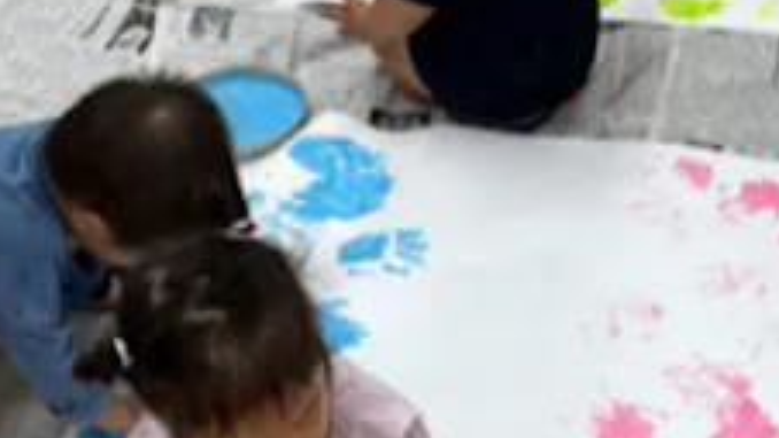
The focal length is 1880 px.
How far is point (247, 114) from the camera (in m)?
1.94
